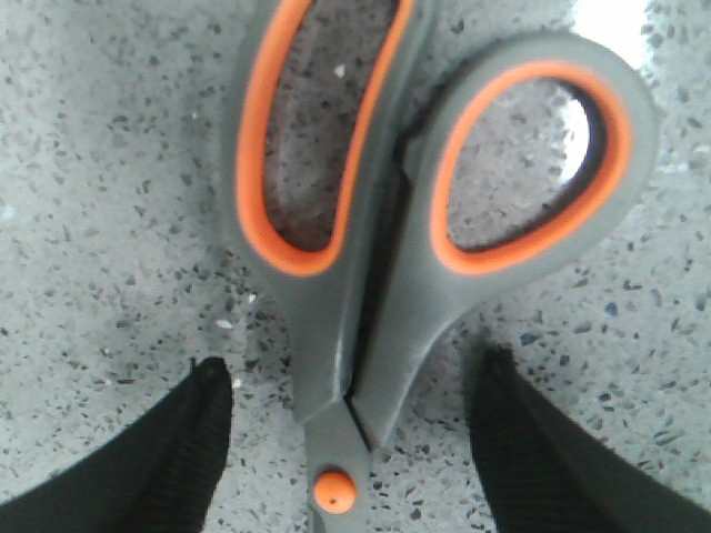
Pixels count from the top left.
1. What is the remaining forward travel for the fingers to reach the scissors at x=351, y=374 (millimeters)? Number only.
11
